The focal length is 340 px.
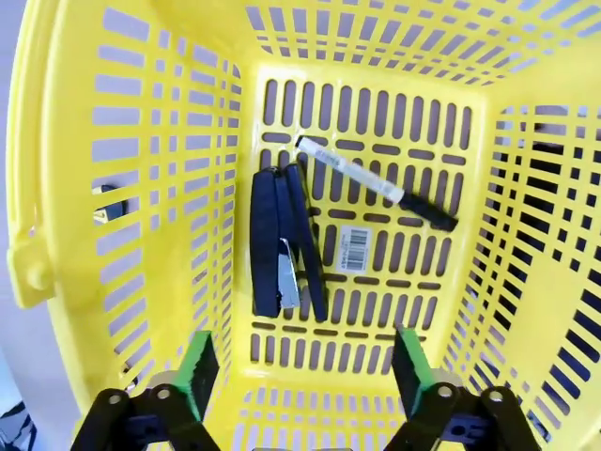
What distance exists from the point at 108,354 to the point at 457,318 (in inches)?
10.24

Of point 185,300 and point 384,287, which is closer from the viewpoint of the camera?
point 185,300

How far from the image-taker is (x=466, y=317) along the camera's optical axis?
254mm

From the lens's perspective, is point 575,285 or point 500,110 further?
point 500,110

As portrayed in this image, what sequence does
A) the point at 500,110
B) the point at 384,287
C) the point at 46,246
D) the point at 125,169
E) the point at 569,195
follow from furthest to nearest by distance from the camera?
1. the point at 384,287
2. the point at 500,110
3. the point at 569,195
4. the point at 125,169
5. the point at 46,246

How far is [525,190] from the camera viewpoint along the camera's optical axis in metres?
0.188

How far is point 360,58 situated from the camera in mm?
205

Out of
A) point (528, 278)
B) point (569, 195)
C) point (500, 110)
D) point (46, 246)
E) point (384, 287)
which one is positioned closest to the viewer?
point (46, 246)

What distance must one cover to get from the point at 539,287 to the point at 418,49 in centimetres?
16.1

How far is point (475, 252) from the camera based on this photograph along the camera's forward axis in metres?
0.248

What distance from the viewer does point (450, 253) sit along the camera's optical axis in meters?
0.266

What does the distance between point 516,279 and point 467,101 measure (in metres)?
0.139

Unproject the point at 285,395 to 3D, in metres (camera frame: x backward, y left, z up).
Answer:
(-0.291, 0.014, -0.149)

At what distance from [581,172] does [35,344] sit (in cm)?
57.4

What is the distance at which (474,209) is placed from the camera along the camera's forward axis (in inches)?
9.83

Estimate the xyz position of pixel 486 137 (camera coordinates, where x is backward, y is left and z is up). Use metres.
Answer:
(-0.233, -0.146, 0.075)

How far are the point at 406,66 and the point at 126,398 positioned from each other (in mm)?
238

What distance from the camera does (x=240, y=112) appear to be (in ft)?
0.763

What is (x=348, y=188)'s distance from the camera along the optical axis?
257mm

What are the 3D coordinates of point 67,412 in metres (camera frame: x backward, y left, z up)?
(-0.374, 0.349, -0.266)

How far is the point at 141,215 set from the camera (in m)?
0.136

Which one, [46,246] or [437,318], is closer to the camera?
[46,246]

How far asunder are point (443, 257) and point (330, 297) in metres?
0.102
